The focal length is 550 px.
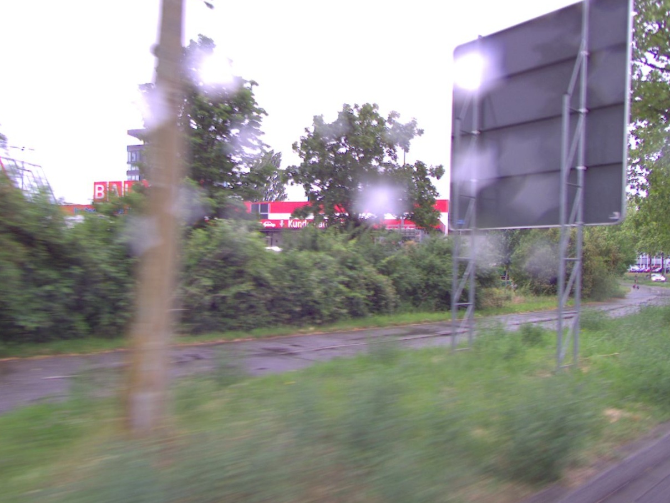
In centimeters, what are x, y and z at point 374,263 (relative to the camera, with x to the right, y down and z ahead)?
(124, 38, 1757)

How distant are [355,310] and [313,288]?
2035 millimetres

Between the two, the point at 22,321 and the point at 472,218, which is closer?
the point at 22,321

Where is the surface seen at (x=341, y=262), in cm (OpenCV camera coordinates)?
(17, 31, 1585)

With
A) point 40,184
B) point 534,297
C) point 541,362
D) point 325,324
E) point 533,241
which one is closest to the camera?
point 541,362

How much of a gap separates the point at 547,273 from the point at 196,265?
71.6 ft

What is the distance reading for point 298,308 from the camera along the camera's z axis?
13156 millimetres

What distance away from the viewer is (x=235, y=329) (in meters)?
12.1

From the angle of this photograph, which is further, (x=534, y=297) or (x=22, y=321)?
(x=534, y=297)

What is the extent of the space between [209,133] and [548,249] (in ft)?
90.9

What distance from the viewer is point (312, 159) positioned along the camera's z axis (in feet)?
78.3

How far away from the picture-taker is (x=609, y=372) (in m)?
7.29

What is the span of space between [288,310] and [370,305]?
338cm

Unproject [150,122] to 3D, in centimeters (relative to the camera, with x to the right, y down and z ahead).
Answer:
(-122, -82, 359)

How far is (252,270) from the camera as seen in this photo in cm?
1256

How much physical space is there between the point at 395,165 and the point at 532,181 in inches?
600

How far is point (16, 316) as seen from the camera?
27.7ft

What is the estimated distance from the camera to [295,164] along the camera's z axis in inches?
969

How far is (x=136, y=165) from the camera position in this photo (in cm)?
1955

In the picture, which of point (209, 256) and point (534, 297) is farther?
point (534, 297)

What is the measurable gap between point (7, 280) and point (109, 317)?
6.87 feet

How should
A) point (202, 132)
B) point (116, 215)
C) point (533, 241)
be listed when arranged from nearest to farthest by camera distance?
point (202, 132)
point (116, 215)
point (533, 241)

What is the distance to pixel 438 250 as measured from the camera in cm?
2002
